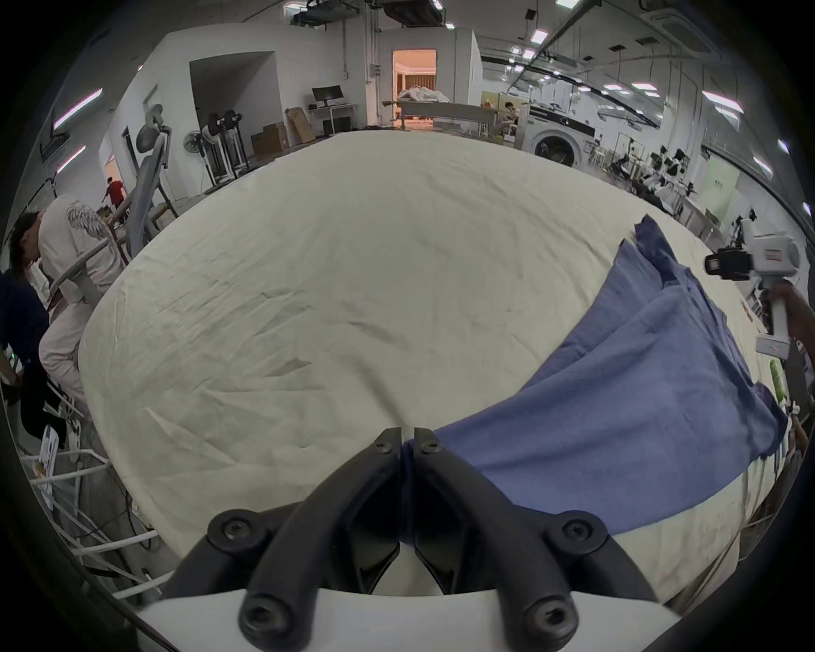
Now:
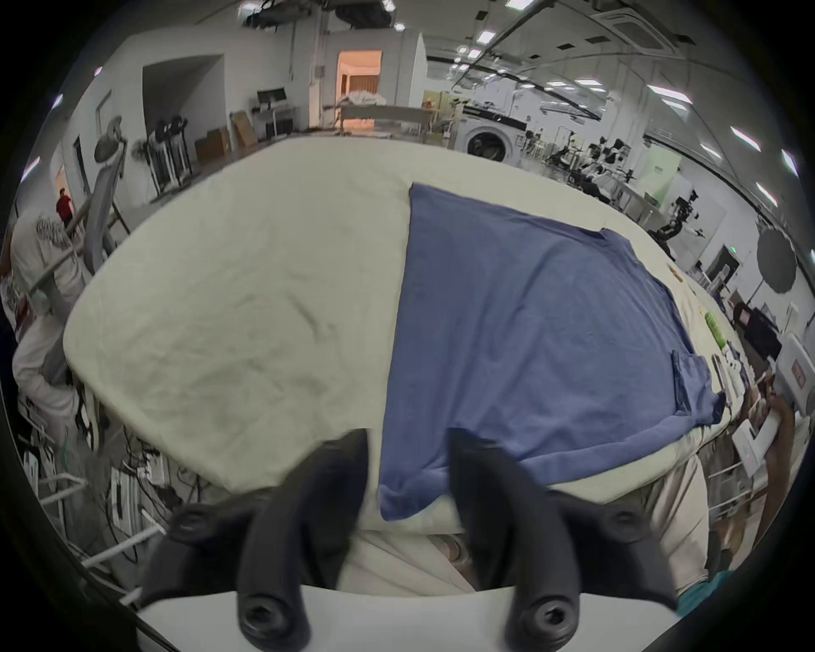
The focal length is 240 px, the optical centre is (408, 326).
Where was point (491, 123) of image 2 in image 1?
[558, 127]
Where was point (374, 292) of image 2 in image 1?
[491, 370]
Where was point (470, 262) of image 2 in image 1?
[600, 317]
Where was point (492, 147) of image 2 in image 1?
[559, 152]
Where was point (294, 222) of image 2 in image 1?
[361, 231]
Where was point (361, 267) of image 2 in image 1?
[467, 319]
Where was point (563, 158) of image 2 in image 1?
[623, 167]
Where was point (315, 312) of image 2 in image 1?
[401, 405]
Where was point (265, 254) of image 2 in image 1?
[317, 280]
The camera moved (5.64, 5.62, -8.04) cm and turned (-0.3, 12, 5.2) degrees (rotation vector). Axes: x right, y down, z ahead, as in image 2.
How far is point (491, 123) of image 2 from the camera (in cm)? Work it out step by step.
In image 1: (558, 127)
Lens distortion: too large to triangulate
Depth: about 143.2 cm
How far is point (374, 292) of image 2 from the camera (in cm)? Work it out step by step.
In image 1: (491, 370)
Lens distortion: small
With the camera's turn undone = (491, 370) rotated by (0.3, -12, -5.2) degrees = (441, 361)
Parallax in y = 361 - 292 = 69 px
Pixels from centre = 361 - 326 = 35 px
Depth = (focal length * move down - pixels from centre * move ahead) / parallax = (240 * 5.62 - 35 * (-8.04)) / 69 = (1348.8 - (-281.4)) / 69 = 1630.2 / 69 = 23.6 cm
